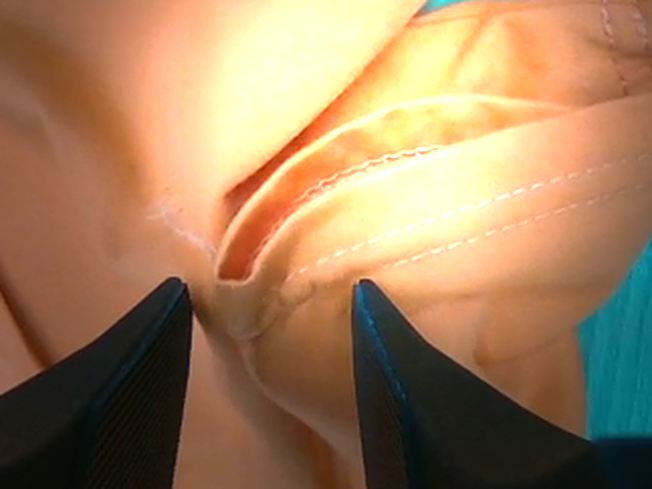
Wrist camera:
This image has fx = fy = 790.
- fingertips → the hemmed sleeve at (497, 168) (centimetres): 4.8
